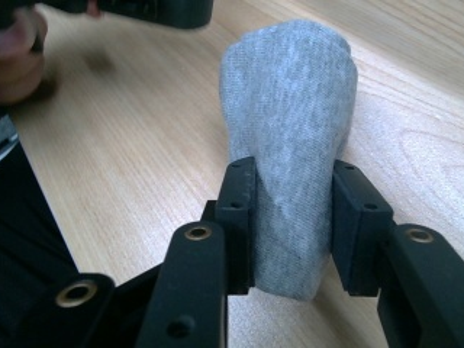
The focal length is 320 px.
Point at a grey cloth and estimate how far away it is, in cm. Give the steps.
Pixel: (287, 68)
Opposite edges: (288, 22), (288, 296)
Size in the image = 296 - 22 = 274 px
True size: about 7.4 cm
Distance = focal length * true size / size in the image = 320 * 7.4 / 274 = 8.6 cm
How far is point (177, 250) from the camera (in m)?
0.062
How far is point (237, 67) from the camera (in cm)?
9.8
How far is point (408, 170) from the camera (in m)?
0.118
